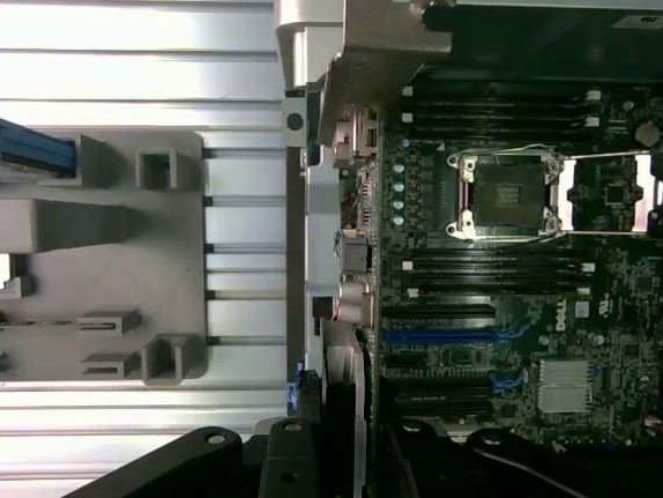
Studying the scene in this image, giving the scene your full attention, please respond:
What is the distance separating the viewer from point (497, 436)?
0.104 meters

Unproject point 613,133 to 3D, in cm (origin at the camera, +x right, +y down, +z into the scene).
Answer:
(23.2, -9.5, 37.6)

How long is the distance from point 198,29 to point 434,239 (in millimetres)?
260

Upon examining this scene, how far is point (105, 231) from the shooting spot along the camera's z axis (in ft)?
1.093

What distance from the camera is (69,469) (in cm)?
39.0

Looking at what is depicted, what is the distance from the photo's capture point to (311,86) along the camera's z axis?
223 mm

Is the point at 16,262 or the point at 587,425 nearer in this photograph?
the point at 16,262

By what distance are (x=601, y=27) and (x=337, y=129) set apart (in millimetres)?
193

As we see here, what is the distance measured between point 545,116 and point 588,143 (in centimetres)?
4.3

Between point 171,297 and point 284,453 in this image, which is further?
point 171,297

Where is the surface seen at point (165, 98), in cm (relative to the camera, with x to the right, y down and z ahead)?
(-13.8, -12.5, 37.5)

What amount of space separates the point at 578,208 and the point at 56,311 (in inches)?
17.48

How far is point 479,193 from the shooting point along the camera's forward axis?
37.1 centimetres

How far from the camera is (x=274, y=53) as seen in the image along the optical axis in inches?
14.80

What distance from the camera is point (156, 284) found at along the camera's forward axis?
0.379 metres

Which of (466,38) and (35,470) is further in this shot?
(35,470)

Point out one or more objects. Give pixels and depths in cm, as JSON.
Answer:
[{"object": "gpu", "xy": [342, 416], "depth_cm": 12.2}]

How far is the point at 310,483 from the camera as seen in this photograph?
8.1 centimetres
